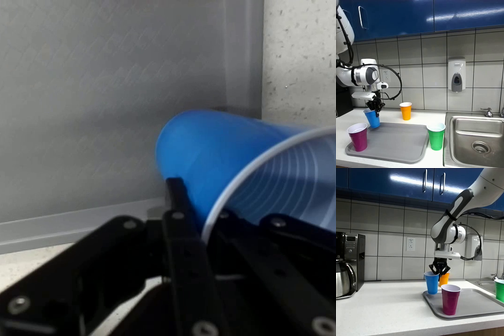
- the point at [190, 44] camera range: 10 inches
- the point at [3, 37] observed depth: 8 inches
- the point at [26, 35] camera distance: 9 inches
- point-to-point distance the point at [16, 195]–the point at [136, 174]: 4 inches
- the point at [136, 174] vs the point at [179, 26] nearer: The point at [179, 26]
- nearer of the point at [16, 195] and the point at [29, 296]: The point at [29, 296]
- measured distance the point at [26, 35] to the point at [190, 44]: 4 inches
- the point at [179, 26] to the point at [29, 296] dist: 8 inches
